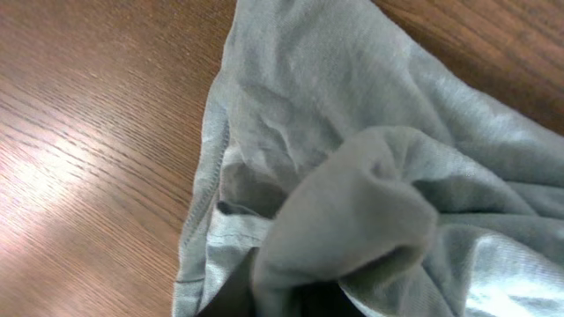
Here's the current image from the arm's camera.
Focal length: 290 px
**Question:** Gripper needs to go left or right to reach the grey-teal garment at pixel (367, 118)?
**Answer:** Right.

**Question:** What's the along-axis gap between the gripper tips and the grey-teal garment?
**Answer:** Roughly 5cm.

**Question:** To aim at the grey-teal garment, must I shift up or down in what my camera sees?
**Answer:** Up.

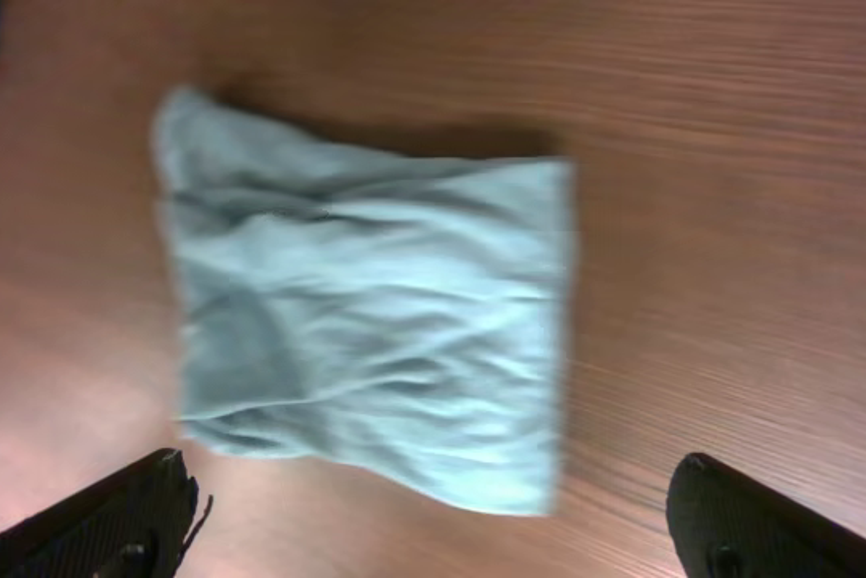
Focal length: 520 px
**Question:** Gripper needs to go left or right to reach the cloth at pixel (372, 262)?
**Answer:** Left.

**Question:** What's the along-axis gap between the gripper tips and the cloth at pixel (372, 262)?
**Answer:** Roughly 15cm.

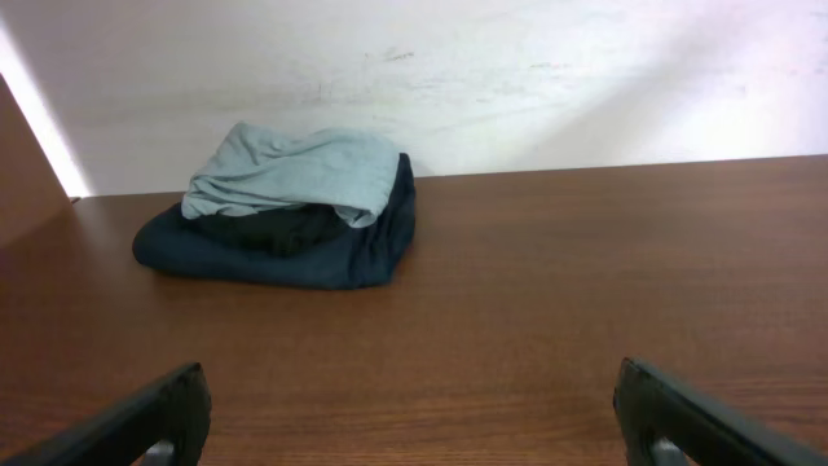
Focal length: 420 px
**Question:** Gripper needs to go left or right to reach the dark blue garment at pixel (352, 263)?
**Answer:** Left.

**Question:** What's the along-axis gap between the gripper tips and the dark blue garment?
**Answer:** Roughly 27cm.

